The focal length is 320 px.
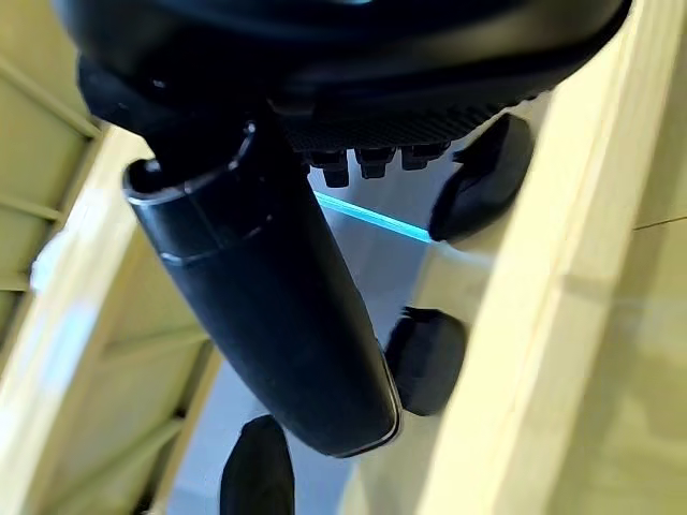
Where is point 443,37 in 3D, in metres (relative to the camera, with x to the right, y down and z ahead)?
(0.013, -0.030, 0.043)

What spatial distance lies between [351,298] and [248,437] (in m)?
0.077

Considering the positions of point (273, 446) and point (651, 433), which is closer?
point (273, 446)

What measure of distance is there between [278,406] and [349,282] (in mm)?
34

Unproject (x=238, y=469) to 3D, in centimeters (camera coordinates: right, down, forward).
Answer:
(-3.6, 7.2, 11.5)

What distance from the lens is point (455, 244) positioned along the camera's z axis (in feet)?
1.763

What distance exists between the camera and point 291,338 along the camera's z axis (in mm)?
62

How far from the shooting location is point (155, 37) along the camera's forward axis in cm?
3.9

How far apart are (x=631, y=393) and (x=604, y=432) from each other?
0.131ft

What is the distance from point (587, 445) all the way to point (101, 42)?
0.351m

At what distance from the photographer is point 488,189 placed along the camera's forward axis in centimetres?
41.7

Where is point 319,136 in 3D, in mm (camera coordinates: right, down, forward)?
(-4, -25, 63)

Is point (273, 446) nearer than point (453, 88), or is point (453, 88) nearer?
point (453, 88)

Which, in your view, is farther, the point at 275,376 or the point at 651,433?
the point at 651,433

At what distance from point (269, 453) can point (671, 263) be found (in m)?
0.354

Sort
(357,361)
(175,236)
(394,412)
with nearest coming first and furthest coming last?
(175,236) < (357,361) < (394,412)

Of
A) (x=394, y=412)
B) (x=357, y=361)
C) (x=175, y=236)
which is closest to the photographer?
(x=175, y=236)

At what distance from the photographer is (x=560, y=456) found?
0.236 m

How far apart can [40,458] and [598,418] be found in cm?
43.7

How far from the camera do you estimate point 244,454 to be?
109 mm

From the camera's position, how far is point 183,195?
47mm

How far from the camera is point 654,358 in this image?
26.4 centimetres

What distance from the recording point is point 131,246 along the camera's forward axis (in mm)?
263
